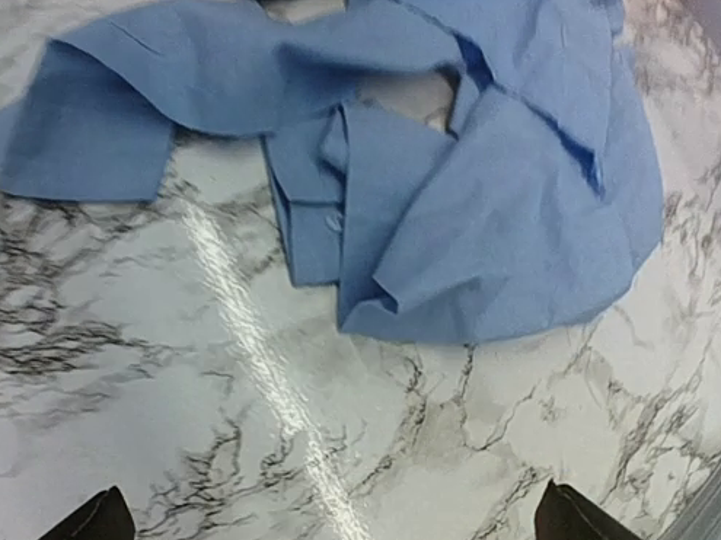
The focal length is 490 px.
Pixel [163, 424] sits 223 mm from the camera.
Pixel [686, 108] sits 426 mm from the camera.
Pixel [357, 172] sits 265 mm from the camera.
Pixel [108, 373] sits 222 mm from the camera.
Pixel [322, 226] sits 269 mm from the camera.
